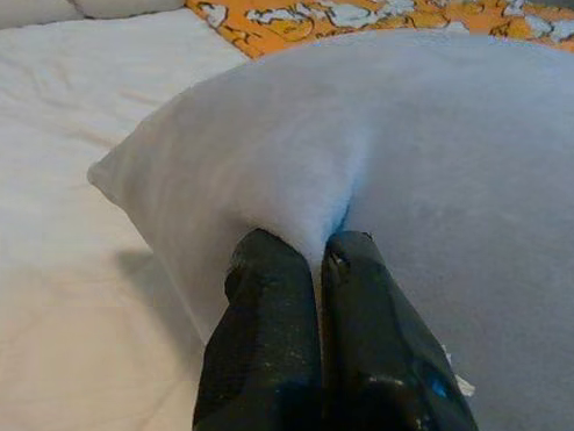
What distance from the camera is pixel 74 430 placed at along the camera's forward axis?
0.895 ft

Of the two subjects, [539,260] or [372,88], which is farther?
[372,88]

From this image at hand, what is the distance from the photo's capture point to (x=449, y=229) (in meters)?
0.11

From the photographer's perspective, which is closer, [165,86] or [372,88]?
[372,88]

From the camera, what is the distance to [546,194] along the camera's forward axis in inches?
4.38

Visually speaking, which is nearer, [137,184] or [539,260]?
[539,260]

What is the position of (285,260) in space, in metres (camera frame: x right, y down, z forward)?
(0.000, 0.008, 0.080)

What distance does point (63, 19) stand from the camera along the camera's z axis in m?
0.92

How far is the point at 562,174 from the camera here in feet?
0.38

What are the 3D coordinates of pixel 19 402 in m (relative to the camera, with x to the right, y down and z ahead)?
(-0.162, 0.113, 0.283)

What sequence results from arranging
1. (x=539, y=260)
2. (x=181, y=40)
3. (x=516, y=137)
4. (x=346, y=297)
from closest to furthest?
(x=346, y=297), (x=539, y=260), (x=516, y=137), (x=181, y=40)

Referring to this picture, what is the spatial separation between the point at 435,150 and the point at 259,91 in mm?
75

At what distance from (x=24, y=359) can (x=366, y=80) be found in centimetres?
28.5

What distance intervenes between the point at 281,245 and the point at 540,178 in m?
0.07

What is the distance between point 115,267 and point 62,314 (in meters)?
0.06

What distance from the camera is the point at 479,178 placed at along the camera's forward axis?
0.384 feet

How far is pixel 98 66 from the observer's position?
741 millimetres

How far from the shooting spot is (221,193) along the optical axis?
0.13 metres

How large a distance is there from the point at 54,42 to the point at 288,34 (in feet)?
1.37

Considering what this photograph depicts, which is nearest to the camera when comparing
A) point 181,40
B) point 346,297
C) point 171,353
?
point 346,297

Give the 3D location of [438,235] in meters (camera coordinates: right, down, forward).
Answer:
(0.034, 0.005, 0.108)

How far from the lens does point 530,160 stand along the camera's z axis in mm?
119

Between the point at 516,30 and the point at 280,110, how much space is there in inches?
37.25
